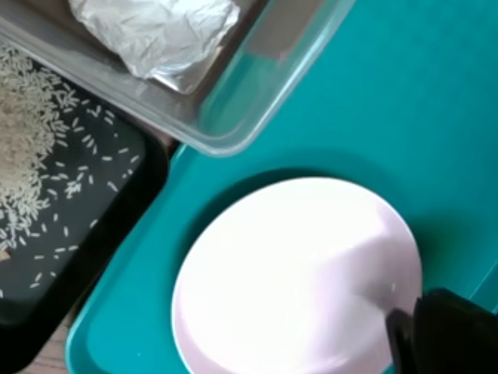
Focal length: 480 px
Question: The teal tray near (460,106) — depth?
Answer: 35.8 cm

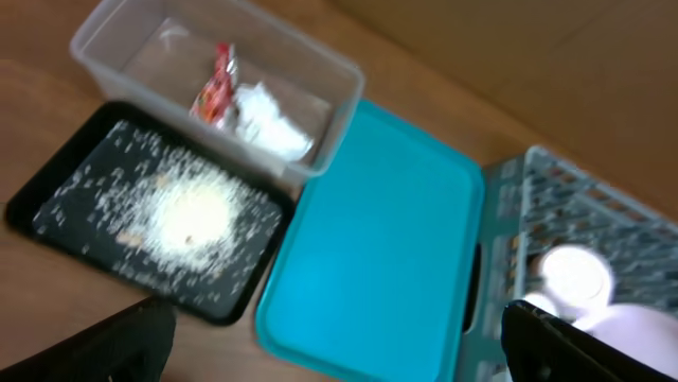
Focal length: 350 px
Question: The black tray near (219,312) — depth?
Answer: 42.7 cm

